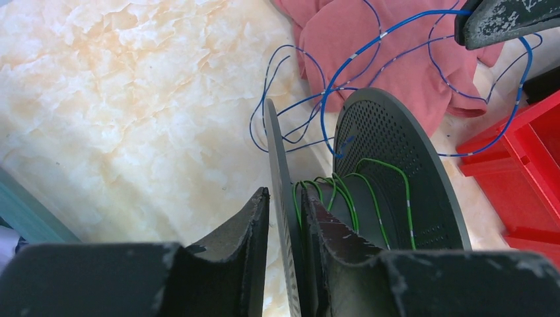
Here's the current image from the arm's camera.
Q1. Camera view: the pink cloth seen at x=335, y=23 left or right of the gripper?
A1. right

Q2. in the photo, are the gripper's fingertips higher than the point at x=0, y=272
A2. yes

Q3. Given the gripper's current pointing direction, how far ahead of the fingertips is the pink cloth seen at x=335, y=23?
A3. 19.8cm

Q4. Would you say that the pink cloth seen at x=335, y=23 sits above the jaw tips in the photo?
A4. yes

